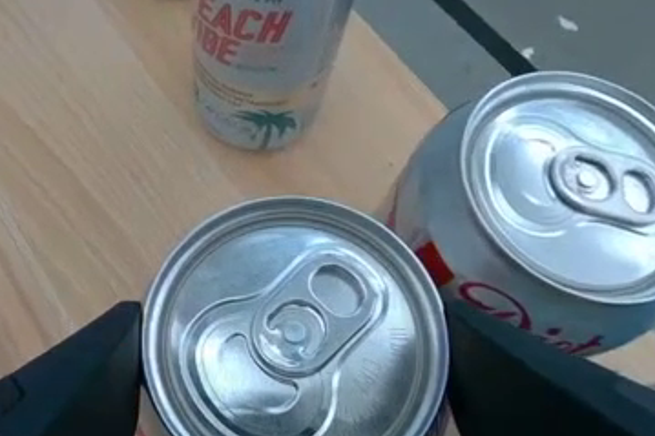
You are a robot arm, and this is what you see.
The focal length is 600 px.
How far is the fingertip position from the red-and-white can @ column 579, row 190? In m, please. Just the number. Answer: 0.065
